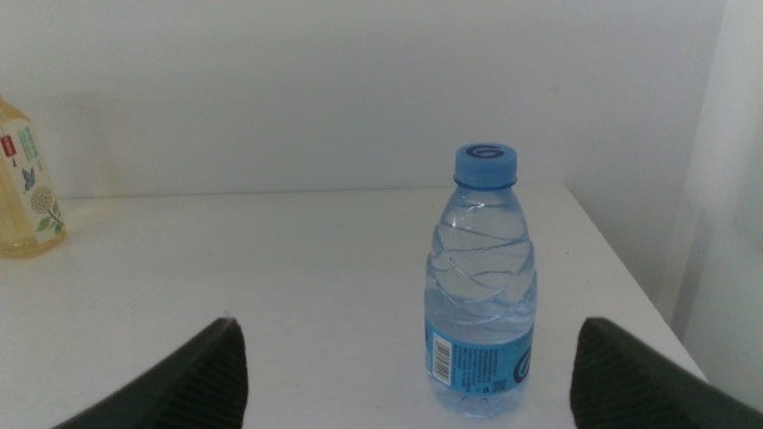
1. The distance from the gripper fingertips to the bottle at (x=481, y=292) is what, in cm? A rough figure will do. Return JSON.
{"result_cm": 17}
